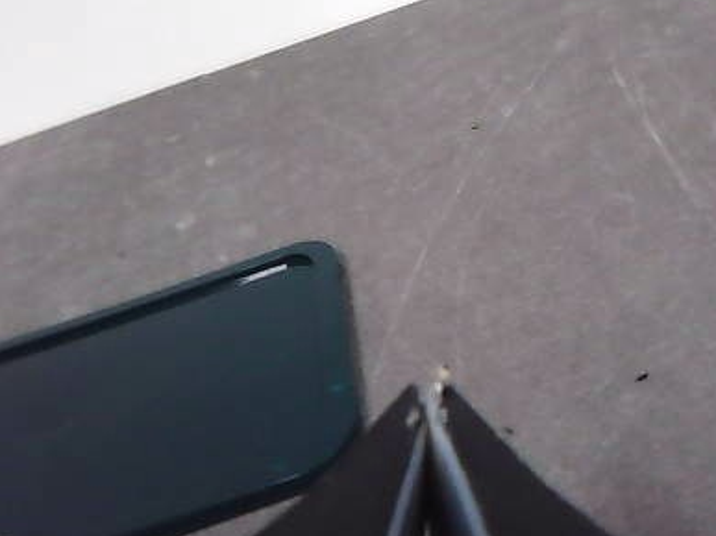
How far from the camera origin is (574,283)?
35.7 cm

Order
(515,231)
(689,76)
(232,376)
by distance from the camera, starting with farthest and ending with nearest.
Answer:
1. (689,76)
2. (515,231)
3. (232,376)

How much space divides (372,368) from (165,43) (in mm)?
468

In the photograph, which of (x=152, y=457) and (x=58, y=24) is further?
(x=58, y=24)

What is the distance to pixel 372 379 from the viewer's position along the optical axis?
1.146 ft

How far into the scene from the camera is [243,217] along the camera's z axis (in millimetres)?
505

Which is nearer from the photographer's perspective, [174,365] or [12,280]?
[174,365]

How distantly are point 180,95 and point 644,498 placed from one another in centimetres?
57.2

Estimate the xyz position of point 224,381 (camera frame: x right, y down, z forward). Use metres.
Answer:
(-0.058, 0.050, 0.375)

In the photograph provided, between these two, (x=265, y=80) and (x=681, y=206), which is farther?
(x=265, y=80)

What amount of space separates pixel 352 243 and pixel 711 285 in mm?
186

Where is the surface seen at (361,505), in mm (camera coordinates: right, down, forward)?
(0, 26, 92)

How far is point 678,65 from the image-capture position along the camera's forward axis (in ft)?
1.61

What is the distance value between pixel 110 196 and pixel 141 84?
0.599ft

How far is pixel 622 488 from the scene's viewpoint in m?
0.27

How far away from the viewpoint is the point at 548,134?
18.58 inches

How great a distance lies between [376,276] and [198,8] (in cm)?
40.1

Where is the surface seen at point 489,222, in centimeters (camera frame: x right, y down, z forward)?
(6.6, -2.3, 41.8)

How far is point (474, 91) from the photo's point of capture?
55.1 centimetres

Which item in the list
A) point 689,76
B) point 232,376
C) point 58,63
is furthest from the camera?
point 58,63

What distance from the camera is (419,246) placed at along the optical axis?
419mm

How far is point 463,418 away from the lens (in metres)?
0.12
